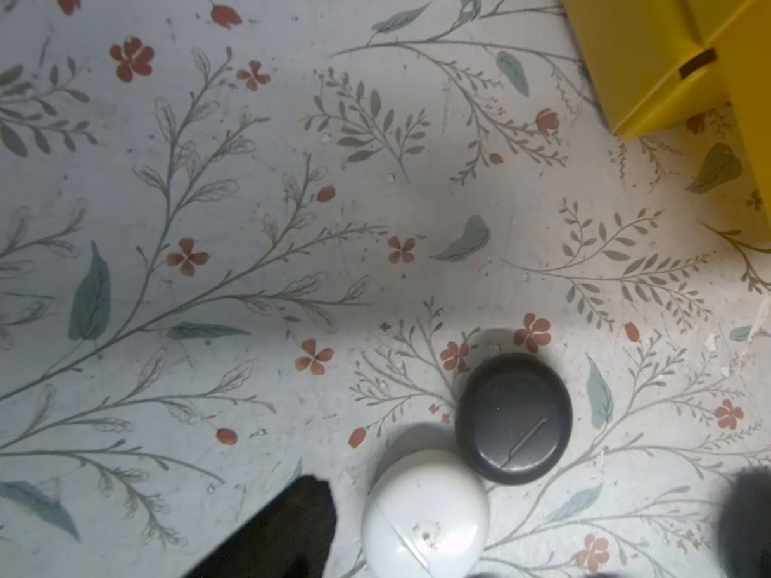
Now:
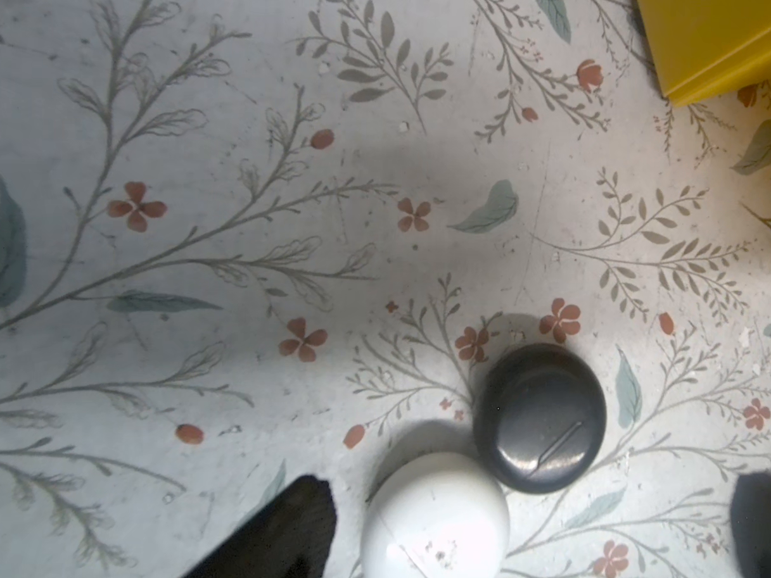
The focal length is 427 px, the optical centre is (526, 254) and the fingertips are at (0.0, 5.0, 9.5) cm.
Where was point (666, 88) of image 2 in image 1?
[613, 126]
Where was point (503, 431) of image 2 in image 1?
[478, 429]
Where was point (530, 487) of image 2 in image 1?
[504, 478]
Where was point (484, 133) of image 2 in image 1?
[458, 178]
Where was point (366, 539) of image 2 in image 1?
[365, 525]
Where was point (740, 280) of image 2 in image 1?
[702, 289]
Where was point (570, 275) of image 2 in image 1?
[539, 293]
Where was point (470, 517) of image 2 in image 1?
[452, 504]
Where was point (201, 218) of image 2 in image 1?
[234, 263]
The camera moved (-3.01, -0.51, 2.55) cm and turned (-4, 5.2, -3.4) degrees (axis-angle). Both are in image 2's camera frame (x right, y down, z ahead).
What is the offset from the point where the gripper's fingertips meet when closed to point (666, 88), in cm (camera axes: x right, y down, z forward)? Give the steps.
Same point in image 1: (613, 126)
Lens distortion: small
Without the rotation = (613, 126) rotated by (4, -5.2, 3.4) degrees = (583, 99)
Disparity in x = 583 − 666 = -83 px
Pixels from centre = 583 − 526 = 57 px
Depth = (focal length × move right − pixels from centre × move ahead) ÷ disparity = (427 × (-3.01) − 57 × 2.55) ÷ (-83) = (-1285.27 − 145.35) ÷ (-83) = -1430.62 ÷ (-83) = 17.2 cm
Right of the camera ≈ 5.7 cm
Down from the camera ≈ -6.3 cm
From the fingertips = (right, down, depth) − fingertips = (5.7, -6.3, 17.2) − (0.0, 5.0, 9.5) = (5.7, -11.3, 7.7) cm
Would the fingertips close on that exact spot? no
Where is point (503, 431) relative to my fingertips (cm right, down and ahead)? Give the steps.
Same point in image 1: (478, 429)
Lens distortion: small
Without the rotation = (478, 429) rotated by (4, -5.2, 3.4) degrees = (431, 393)
Disparity in x = 431 − 503 = -72 px
Pixels from centre = 431 − 526 = -95 px
Depth = (focal length × move right − pixels from centre × move ahead) ÷ disparity = (427 × (-3.01) − (-95) × 2.55) ÷ (-72) = (-1285.27 − (-242.25)) ÷ (-72) = -1043.02 ÷ (-72) = 14.5 cm
Right of the camera ≈ -0.8 cm
Down from the camera ≈ 5.7 cm
From the fingertips = (right, down, depth) − fingertips = (-0.8, 5.7, 14.5) − (0.0, 5.0, 9.5) = (-0.8, 0.7, 5.0) cm
Would the fingertips close on that exact spot? no
